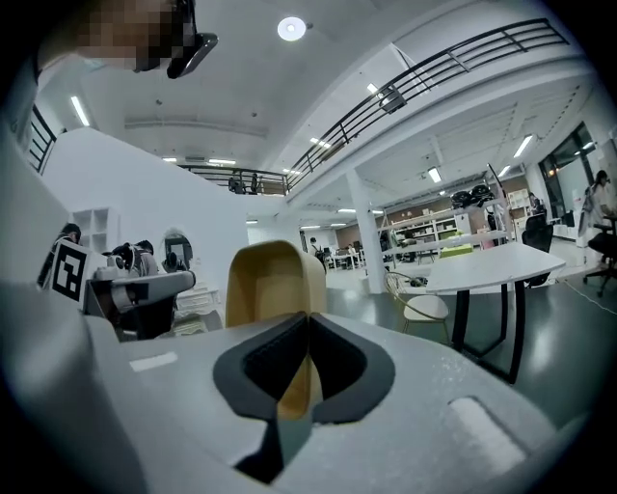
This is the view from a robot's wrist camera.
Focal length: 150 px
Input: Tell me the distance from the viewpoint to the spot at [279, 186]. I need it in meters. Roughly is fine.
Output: 4.50 m
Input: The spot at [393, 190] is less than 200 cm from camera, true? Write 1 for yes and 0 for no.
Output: 0
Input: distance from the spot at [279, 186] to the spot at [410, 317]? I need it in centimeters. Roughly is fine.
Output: 467 cm
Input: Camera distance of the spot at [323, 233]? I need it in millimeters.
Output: 7640 mm
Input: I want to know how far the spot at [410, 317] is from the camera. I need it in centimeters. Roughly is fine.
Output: 72 cm
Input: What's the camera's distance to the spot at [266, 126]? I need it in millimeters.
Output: 4335 mm
